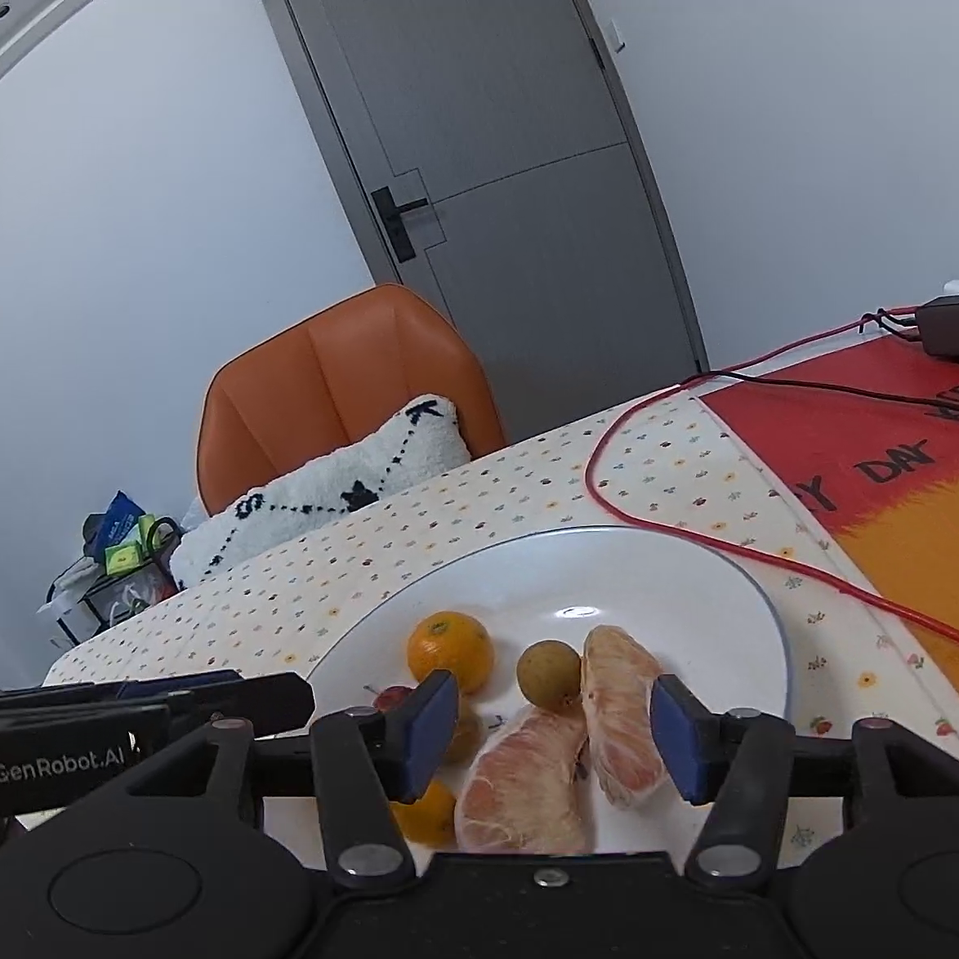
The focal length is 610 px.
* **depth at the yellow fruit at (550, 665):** 21.2 centimetres
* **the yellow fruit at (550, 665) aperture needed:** 2.3 centimetres
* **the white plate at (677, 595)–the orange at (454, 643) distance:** 9.5 centimetres
